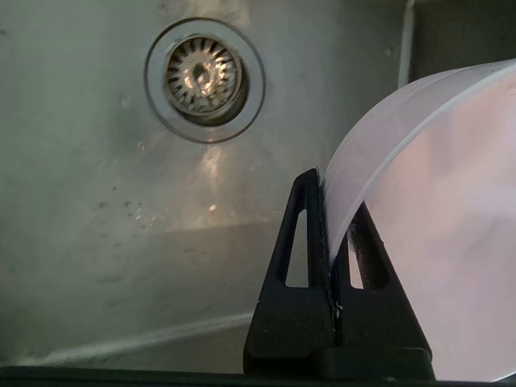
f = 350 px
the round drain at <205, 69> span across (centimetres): 12.0
